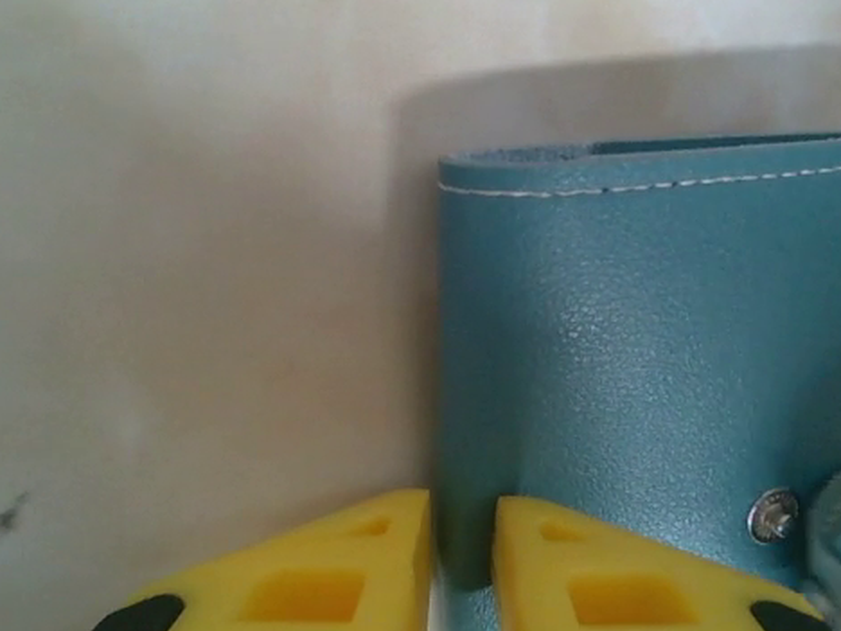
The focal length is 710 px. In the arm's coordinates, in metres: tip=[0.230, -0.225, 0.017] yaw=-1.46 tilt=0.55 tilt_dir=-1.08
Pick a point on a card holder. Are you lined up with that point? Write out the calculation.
Card holder: pixel (687, 335)
Going straight down, the gripper lands at: (466, 526)
Error right in the picture ≈ 0.026 m
Error up in the picture ≈ 0.025 m
Picture right, in the arm's axes = (cos(yaw), sin(yaw)) = (cos(-1.46), sin(-1.46)) = (0.111, -0.994)
Picture up, in the arm's axes = (-sin(yaw), cos(yaw)) = (0.994, 0.111)
Move = error right × picture right + error up × picture up = 0.026 × (0.111, -0.994) + 0.025 × (0.994, 0.111) = (0.028, -0.023) m
Target = tip + move = (0.230, -0.225) + (0.028, -0.023) = (0.258, -0.248) m
Distance to move = √(0.028² + (-0.023)²) = 0.036 m
Lined up (within 0.02 m)? 0.036 ≥ 0.02, so no
